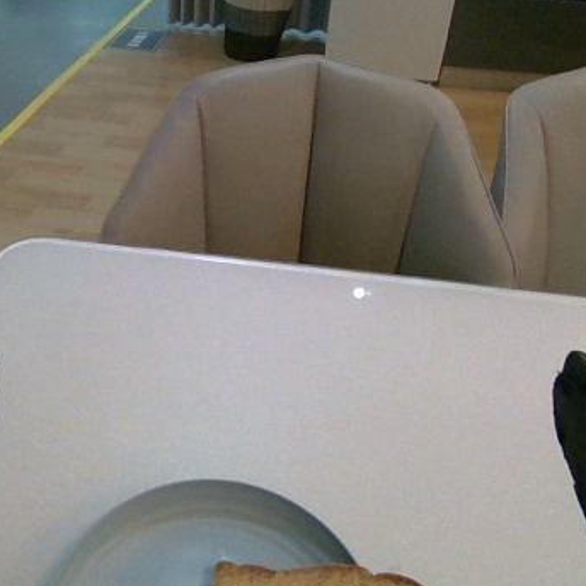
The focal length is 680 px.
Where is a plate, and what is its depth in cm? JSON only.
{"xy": [138, 568], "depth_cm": 44.5}
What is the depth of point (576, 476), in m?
0.093
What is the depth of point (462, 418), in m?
0.577
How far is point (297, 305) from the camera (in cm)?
73.0
